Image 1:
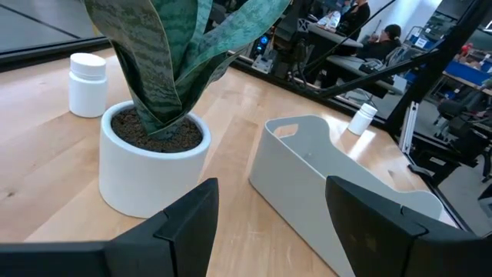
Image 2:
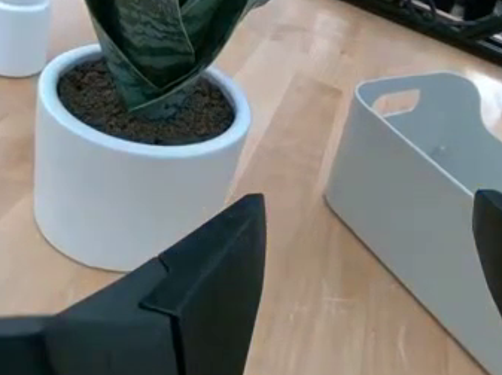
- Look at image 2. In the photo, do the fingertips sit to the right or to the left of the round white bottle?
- right
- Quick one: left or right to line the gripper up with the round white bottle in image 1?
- left
